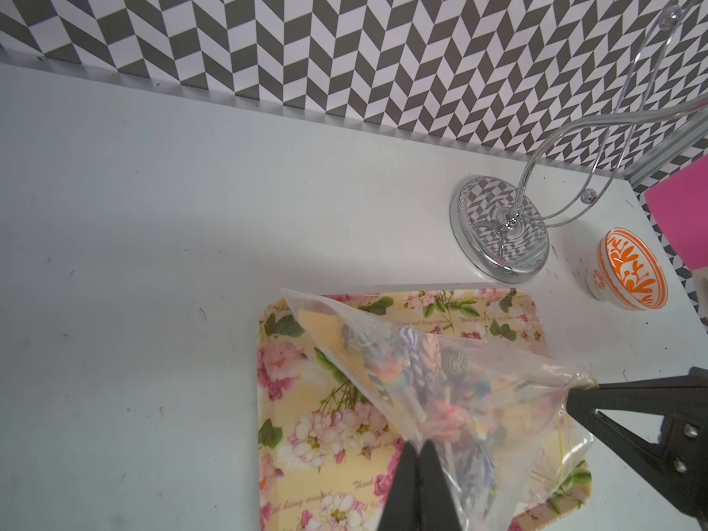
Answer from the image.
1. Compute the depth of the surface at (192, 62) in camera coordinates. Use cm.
34.6 cm.
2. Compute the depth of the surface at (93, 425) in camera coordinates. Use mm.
221 mm.
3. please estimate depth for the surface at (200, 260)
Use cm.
28.8 cm.
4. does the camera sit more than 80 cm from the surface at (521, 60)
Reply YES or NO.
NO.
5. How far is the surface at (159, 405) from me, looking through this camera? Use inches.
9.2 in.
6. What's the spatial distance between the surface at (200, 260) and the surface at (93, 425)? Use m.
0.129 m.
